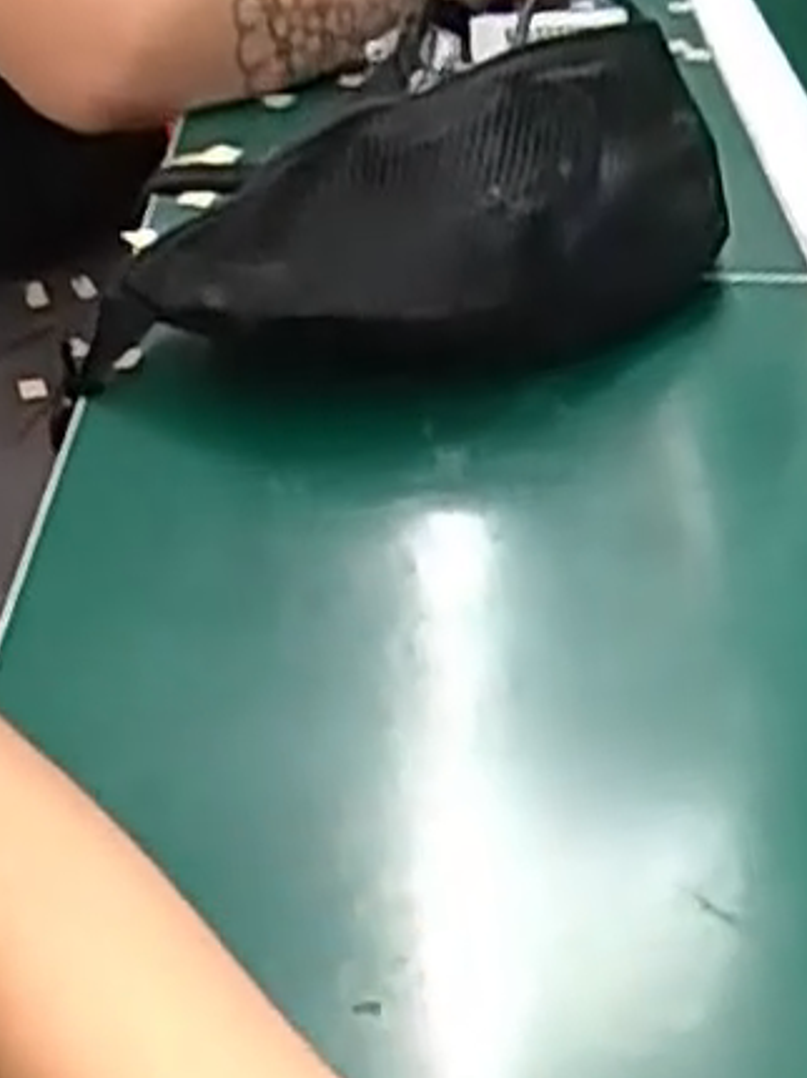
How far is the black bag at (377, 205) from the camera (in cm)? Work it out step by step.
Endpoints: (74, 383), (717, 142)
True size ≈ 26.7 cm
Apparent size = √((717 − 74)² + (383 − 142)²) = 687 px
Focal length ≈ 1660 px
Depth = focal length × true size / apparent size = 1660 × 26.7 / 687 = 64.5 cm
